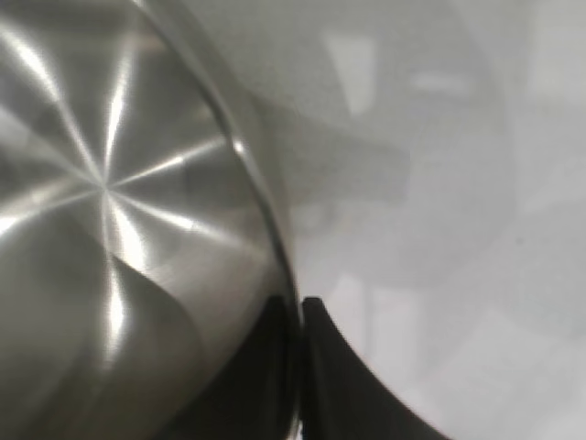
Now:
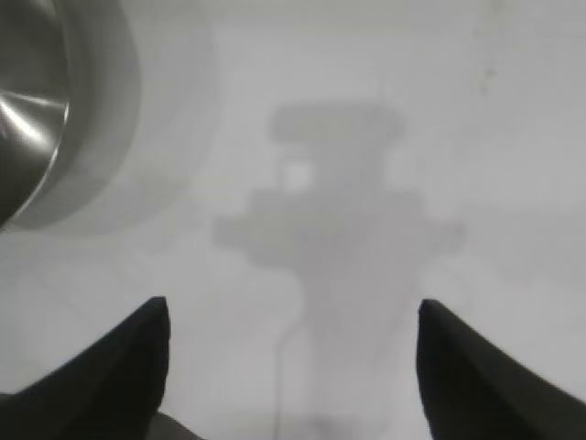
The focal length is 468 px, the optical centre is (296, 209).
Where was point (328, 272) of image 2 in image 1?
out of view
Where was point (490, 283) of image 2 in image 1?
out of view
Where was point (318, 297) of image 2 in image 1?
out of view
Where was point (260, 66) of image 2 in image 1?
[514, 244]
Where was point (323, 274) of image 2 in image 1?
out of view
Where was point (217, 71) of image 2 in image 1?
[437, 235]
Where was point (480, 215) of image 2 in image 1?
out of view
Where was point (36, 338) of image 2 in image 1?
out of view
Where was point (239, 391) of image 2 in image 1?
out of view
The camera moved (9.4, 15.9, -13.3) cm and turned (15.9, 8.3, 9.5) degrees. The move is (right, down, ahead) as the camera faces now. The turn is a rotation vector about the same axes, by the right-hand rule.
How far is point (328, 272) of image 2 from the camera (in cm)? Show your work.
In image 1: out of view, so can't triangulate
Depth by eye ≈ 34.3 cm
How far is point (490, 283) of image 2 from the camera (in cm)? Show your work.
In image 1: out of view, so can't triangulate
Depth by eye ≈ 33.3 cm
